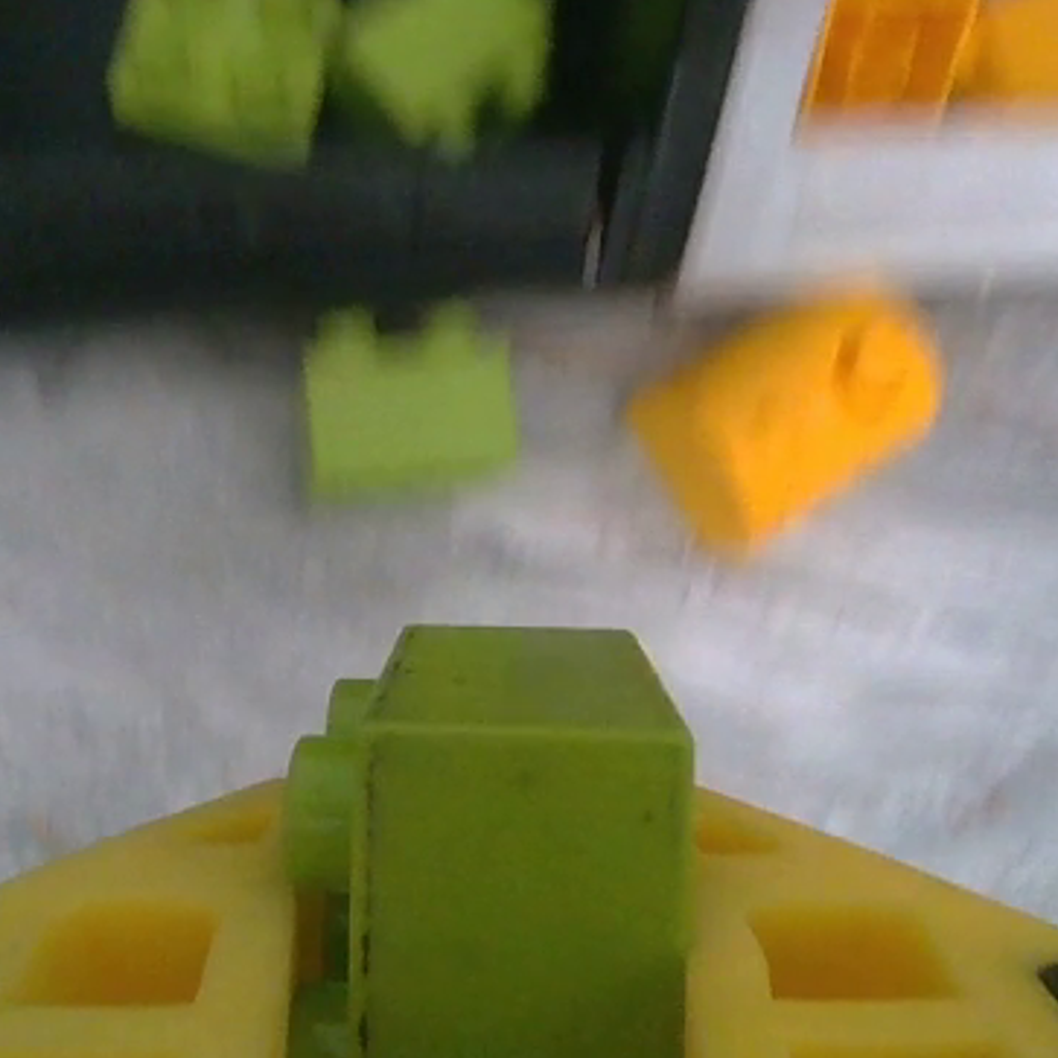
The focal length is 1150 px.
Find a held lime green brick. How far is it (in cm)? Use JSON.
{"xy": [511, 855], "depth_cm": 6.5}
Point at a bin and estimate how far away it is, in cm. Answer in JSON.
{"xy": [278, 228], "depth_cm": 16.6}
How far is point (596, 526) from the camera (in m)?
0.209
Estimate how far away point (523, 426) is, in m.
0.209
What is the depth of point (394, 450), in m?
0.171
